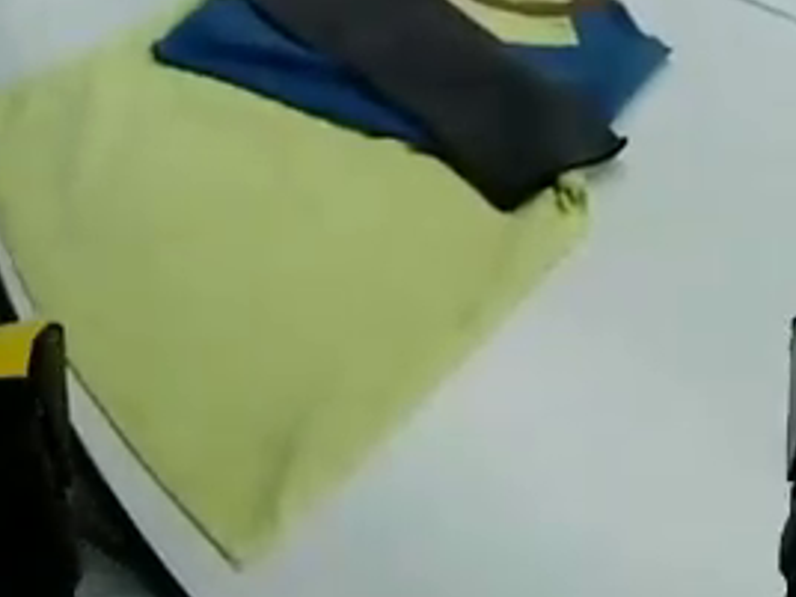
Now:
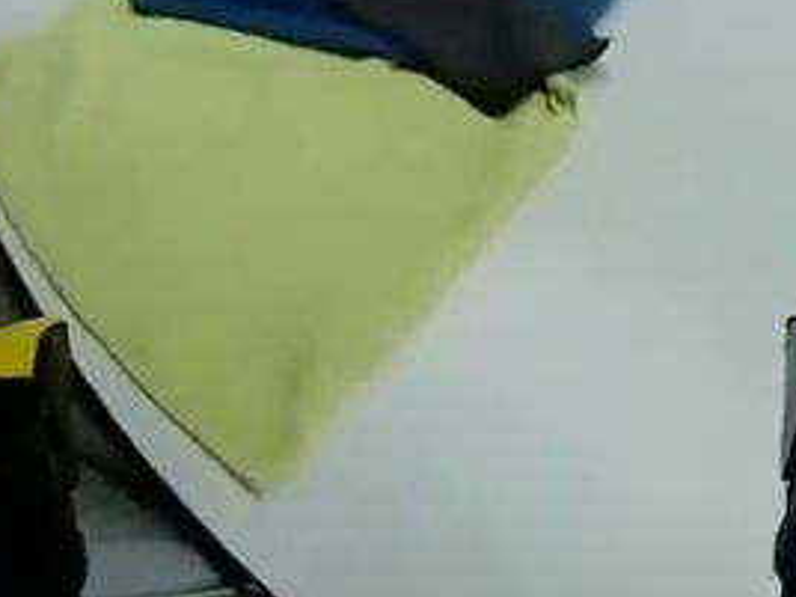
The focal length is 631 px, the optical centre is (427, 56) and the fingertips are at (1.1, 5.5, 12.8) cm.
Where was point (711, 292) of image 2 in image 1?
[715, 382]
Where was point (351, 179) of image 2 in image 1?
[356, 264]
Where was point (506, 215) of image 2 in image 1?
[507, 313]
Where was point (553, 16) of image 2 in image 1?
[574, 107]
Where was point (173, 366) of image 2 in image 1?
[169, 437]
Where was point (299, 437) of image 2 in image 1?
[281, 515]
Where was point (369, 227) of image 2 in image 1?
[370, 315]
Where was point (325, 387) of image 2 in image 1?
[313, 468]
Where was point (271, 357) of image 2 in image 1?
[263, 435]
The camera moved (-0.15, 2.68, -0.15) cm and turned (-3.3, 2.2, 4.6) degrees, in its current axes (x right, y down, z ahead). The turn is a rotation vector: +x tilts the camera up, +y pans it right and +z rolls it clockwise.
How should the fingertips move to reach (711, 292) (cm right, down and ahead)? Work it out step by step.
In image 1: (715, 382)
Lens distortion: too large to triangulate
Depth ≈ 22.7 cm
Right of the camera ≈ 11.7 cm
Down from the camera ≈ 9.7 cm
From the fingertips = (right, down, depth) − fingertips = (11.7, 9.7, 22.7) − (1.1, 5.5, 12.8) = (10.6, 4.2, 9.9) cm
Between the fingers? no
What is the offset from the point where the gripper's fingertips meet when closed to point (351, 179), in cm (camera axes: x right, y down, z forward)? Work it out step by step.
In image 1: (356, 264)
Lens distortion: too large to triangulate
Depth ≈ 29.1 cm
Right of the camera = (x − centre x) × depth / focal length = (351 − 427) × 29.1 / 631 = -3.5 cm
Down from the camera = (y − centre y) × depth / focal length = (179 − 56) × 29.1 / 631 = 5.7 cm
From the fingertips = (right, down, depth) − fingertips = (-3.5, 5.7, 29.1) − (1.1, 5.5, 12.8) = (-4.6, 0.2, 16.3) cm
Between the fingers? no
